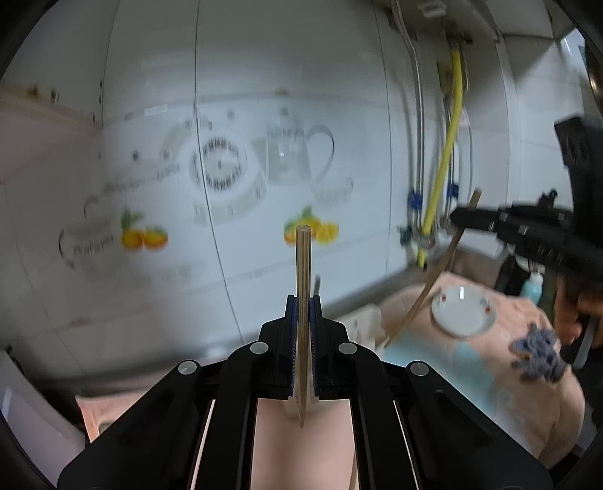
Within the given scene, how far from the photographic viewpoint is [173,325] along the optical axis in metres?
0.295

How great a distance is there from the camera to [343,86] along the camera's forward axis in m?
0.304

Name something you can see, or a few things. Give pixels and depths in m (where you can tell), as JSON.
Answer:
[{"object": "grey cloth", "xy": [534, 354]}, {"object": "wooden chopstick", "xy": [302, 271]}, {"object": "white plate", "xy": [462, 310], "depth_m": 0.487}]

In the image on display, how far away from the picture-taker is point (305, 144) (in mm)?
310

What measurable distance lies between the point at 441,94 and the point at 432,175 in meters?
0.228

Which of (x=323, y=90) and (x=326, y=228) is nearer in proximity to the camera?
(x=323, y=90)

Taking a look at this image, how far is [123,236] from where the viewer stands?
8.91 inches

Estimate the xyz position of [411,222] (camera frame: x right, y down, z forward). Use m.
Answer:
(0.233, -0.046, 0.463)

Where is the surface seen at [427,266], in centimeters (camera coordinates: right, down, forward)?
(32.2, 5.8, 54.0)

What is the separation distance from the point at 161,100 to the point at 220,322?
1.069 ft

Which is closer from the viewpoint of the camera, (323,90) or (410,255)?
(323,90)

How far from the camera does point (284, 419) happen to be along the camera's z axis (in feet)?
1.017

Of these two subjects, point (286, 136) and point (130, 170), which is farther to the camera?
point (286, 136)

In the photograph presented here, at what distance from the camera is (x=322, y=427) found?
0.293m

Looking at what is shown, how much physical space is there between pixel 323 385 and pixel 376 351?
0.305 m

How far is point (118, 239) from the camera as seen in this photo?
8.81 inches

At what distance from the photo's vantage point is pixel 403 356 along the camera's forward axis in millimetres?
415

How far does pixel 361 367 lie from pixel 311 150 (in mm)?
306
